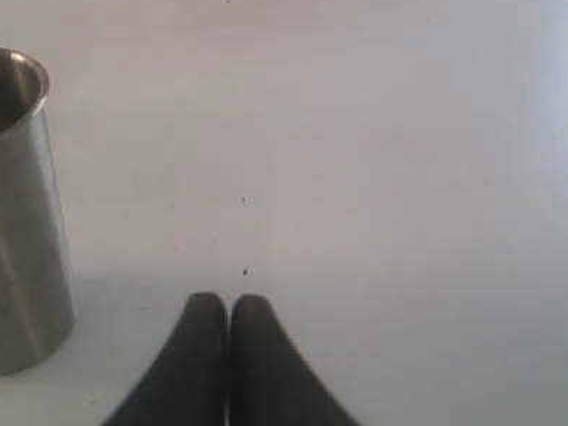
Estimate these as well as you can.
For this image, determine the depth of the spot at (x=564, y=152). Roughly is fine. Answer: Somewhere near 42 cm.
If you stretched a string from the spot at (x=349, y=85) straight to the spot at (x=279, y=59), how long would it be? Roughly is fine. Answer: approx 7 cm
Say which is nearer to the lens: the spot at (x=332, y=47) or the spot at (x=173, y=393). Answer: The spot at (x=173, y=393) is nearer.
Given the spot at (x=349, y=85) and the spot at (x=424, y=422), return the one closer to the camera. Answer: The spot at (x=424, y=422) is closer.
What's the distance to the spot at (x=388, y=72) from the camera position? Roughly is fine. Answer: 50 cm, roughly.
